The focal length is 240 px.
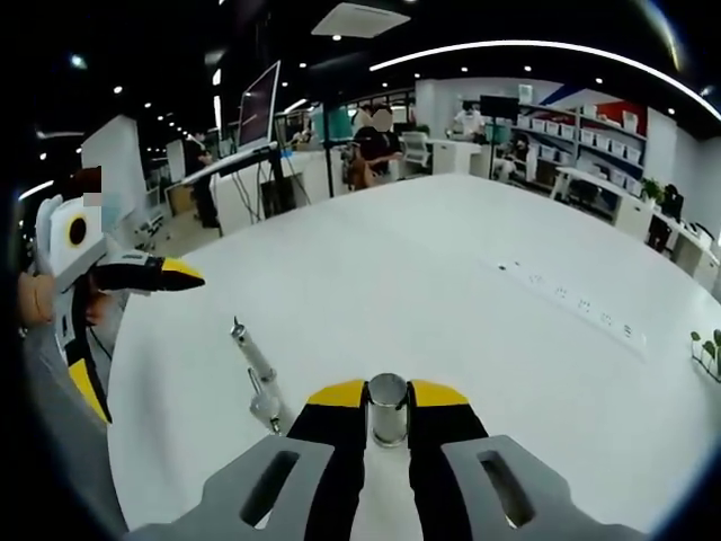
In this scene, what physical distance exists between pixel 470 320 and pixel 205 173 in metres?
0.60

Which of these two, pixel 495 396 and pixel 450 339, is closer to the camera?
pixel 495 396

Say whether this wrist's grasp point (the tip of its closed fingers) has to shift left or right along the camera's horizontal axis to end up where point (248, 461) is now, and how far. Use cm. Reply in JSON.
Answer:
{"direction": "left", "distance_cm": 3.9}

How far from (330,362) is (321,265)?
173mm

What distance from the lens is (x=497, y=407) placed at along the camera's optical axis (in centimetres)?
15.4

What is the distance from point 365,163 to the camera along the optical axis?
201.3cm

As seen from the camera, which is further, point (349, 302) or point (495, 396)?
point (349, 302)

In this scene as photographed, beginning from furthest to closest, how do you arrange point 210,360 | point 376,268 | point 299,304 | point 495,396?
point 376,268 > point 299,304 > point 210,360 > point 495,396

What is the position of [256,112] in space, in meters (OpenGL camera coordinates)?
(-0.359, 0.489, -0.525)

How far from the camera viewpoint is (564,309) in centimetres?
23.3

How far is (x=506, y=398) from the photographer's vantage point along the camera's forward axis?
0.522 feet

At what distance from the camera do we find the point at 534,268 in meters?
0.31

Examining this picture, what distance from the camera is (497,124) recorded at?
3162 mm

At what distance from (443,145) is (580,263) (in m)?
3.27

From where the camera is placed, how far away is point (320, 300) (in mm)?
280

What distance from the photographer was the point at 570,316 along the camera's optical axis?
222mm

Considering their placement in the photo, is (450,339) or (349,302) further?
(349,302)

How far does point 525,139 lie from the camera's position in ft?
11.94

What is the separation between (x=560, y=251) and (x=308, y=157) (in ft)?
6.54

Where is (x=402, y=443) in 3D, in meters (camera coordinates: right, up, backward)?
(0.019, -0.121, -0.141)

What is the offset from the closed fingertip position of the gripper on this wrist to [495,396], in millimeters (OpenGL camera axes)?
(95, -39, -38)

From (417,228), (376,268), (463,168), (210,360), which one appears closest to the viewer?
(210,360)

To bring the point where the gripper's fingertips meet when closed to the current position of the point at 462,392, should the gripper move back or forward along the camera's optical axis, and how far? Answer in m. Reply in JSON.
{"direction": "forward", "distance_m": 0.046}

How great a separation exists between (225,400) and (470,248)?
0.39m

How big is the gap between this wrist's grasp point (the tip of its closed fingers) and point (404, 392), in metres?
0.02

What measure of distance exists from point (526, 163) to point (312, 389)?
469.8cm

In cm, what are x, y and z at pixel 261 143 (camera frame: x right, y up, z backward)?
(-30.6, 35.3, -51.8)
